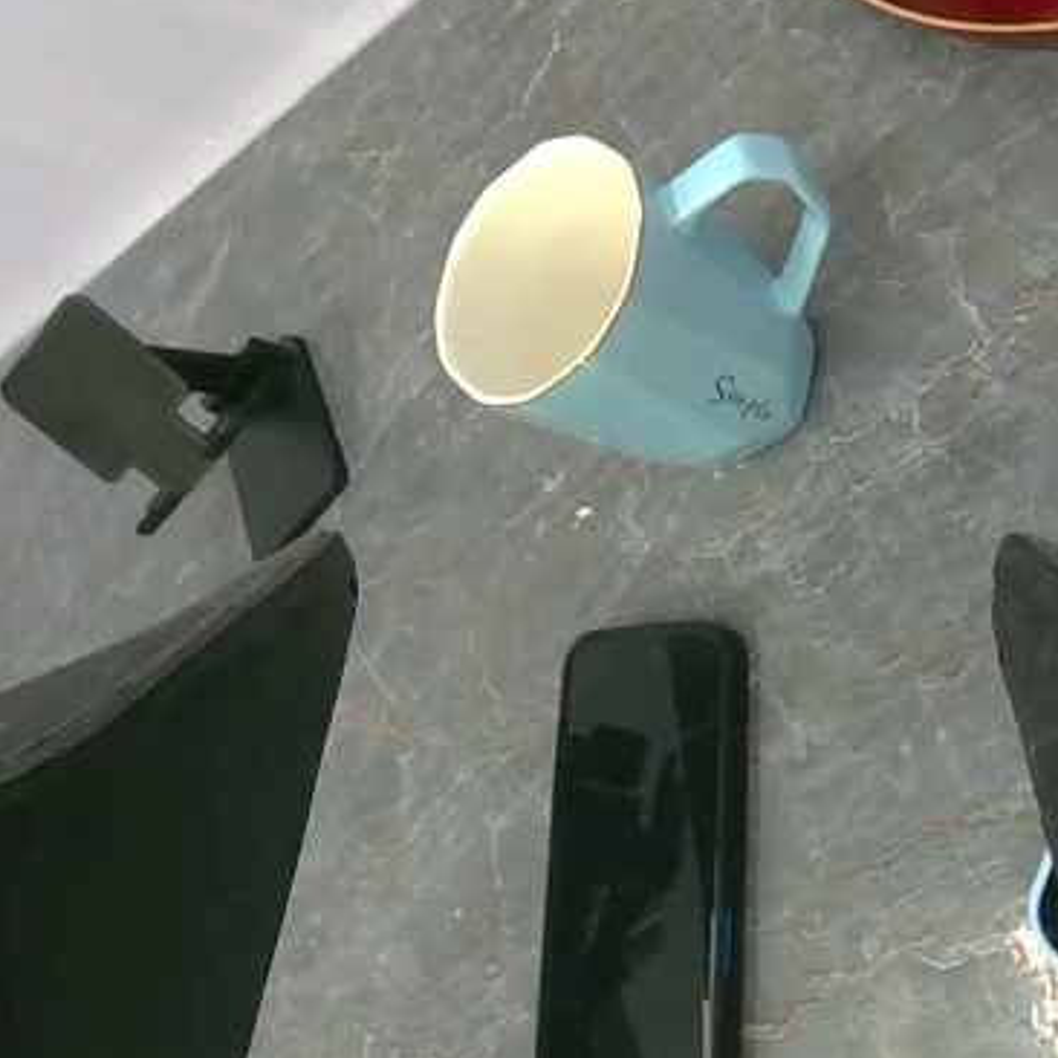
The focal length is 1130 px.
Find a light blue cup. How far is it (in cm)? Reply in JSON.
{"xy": [605, 313], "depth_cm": 32.7}
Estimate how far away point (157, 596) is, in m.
0.627
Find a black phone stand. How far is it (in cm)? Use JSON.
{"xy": [102, 391], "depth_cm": 50.9}
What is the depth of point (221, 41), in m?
0.697
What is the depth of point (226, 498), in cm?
61.2
